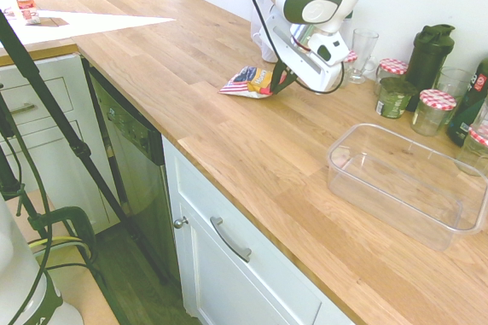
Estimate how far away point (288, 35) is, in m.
0.691
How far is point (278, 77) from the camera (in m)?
0.770
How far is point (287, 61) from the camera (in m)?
0.720
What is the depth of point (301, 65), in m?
0.700
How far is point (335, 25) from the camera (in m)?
0.625
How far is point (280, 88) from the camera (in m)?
0.772
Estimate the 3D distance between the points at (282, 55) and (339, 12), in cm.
16.6
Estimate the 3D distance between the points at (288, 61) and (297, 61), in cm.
2.2
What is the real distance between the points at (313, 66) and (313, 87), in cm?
4.5
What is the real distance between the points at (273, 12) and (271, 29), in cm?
3.6
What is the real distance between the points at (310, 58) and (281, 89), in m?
0.114
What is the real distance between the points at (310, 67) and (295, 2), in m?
0.185
